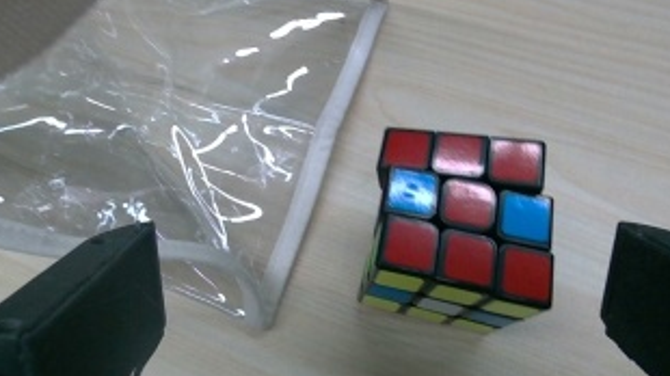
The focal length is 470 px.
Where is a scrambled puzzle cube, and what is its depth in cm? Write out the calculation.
Pixel: (461, 264)
Opposite edges: (378, 223), (550, 240)
Span in the image = √((550 − 378)² + (240 − 223)²) = 173 px
Real span ≈ 5.5 cm
Distance = focal length × real span ÷ span in the image = 470 × 5.5 ÷ 173 = 14.9 cm
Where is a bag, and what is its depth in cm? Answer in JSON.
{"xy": [119, 81], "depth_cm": 26.0}
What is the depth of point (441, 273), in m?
0.14
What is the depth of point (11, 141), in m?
0.24
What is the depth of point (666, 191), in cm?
22.2
